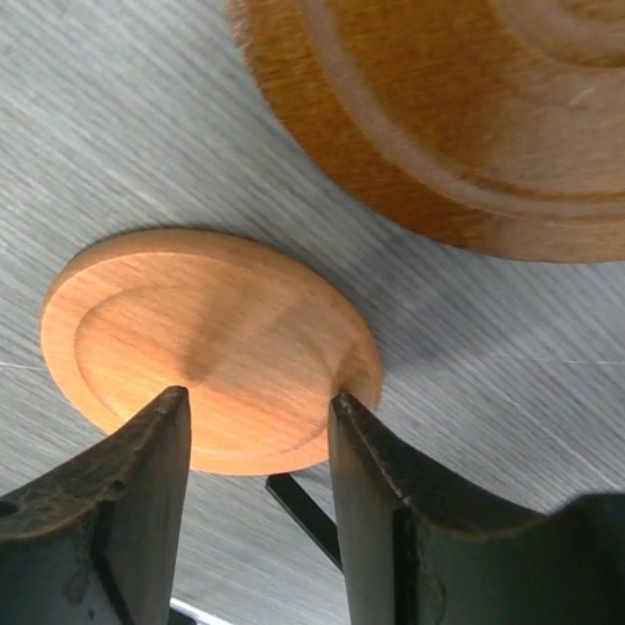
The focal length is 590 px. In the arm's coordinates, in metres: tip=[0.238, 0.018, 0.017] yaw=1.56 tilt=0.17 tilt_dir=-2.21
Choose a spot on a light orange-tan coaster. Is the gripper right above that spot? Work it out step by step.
Light orange-tan coaster: at (210, 338)
Where the gripper would land: (260, 387)
Gap right in the picture ≈ -0.012 m
Gap up in the picture ≈ 0.016 m
Picture right, in the arm's axes = (cos(yaw), sin(yaw)) = (cos(1.56), sin(1.56)) = (0.011, 1.000)
Picture up, in the arm's axes = (-sin(yaw), cos(yaw)) = (-1.000, 0.011)
Move = gap right * picture right + gap up * picture up = -0.012 * (0.011, 1.000) + 0.016 * (-1.000, 0.011) = (-0.016, -0.012) m
Target = tip + move = (0.238, 0.018) + (-0.016, -0.012) = (0.222, 0.006) m
Length of the move = sqrt((-0.016)^2 + (-0.012)^2) = 0.02000 m
Lined up (within 0.02 m)? 0.02000 >= 0.02, so no
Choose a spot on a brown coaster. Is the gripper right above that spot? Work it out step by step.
Brown coaster: at (568, 108)
Where the gripper would land: (260, 387)
Gap right in the picture ≈ 0.049 m
Gap up in the picture ≈ 0.081 m
Picture right, in the arm's axes = (cos(yaw), sin(yaw)) = (cos(1.56), sin(1.56)) = (0.011, 1.000)
Picture up, in the arm's axes = (-sin(yaw), cos(yaw)) = (-1.000, 0.011)
Move = gap right * picture right + gap up * picture up = 0.049 * (0.011, 1.000) + 0.081 * (-1.000, 0.011) = (-0.080, 0.050) m
Target = tip + move = (0.238, 0.018) + (-0.080, 0.050) = (0.158, 0.068) m
Length of the move = sqrt((-0.080)^2 + 0.050^2) = 0.094 m
Lined up (within 0.02 m)? 0.094 >= 0.02, so no
